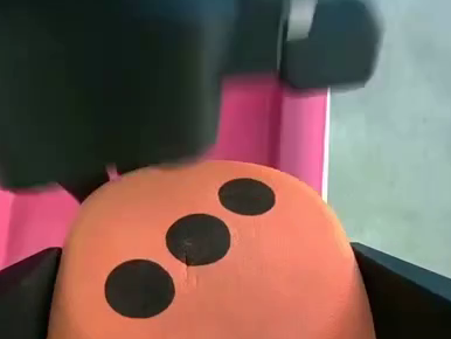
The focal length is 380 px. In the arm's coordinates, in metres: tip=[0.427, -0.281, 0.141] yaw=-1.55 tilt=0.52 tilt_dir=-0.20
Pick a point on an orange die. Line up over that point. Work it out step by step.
Orange die: pixel (206, 285)
Spot straight below the gripper: (213, 268)
Offset right in the picture ≈ -0.005 m
Offset up in the picture ≈ -0.004 m
Picture right, in the arm's axes = (cos(yaw), sin(yaw)) = (cos(-1.55), sin(-1.55)) = (0.021, -1.000)
Picture up, in the arm's axes = (-sin(yaw), cos(yaw)) = (1.000, 0.021)
Move = offset right × picture right + offset up × picture up = -0.005 × (0.021, -1.000) + (-0.004) × (1.000, 0.021) = (-0.004, 0.005) m
Target = tip + move = (0.427, -0.281) + (-0.004, 0.005) = (0.423, -0.276) m
Distance to move = √((-0.004)² + 0.005²) = 0.006 m
Lined up before moving (within 0.02 m)? 0.006 < 0.02, so yes
